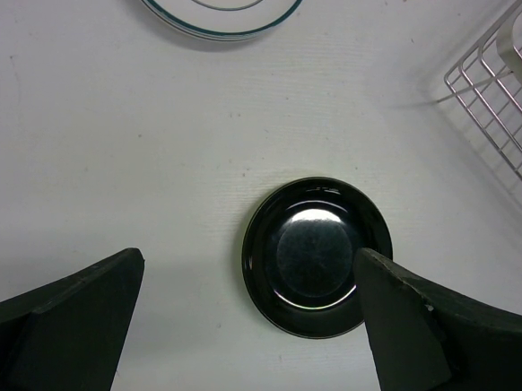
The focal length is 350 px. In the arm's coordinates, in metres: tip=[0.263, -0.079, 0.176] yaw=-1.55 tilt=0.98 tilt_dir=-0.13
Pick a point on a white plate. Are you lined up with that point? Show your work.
White plate: at (210, 17)
Where the gripper would land if it went straight down: (213, 251)
Error right in the image ≈ -0.006 m
Error up in the image ≈ 0.209 m
Image right, in the arm's axes = (cos(yaw), sin(yaw)) = (cos(-1.55), sin(-1.55)) = (0.021, -1.000)
Image up, in the arm's axes = (-sin(yaw), cos(yaw)) = (1.000, 0.021)
Move = error right × image right + error up × image up = -0.006 × (0.021, -1.000) + 0.209 × (1.000, 0.021) = (0.209, 0.010) m
Goal = tip + move = (0.263, -0.079) + (0.209, 0.010) = (0.472, -0.069) m
Length of the move = √(0.209² + 0.010²) = 0.209 m
Lined up (within 0.02 m)? 0.209 ≥ 0.02, so no
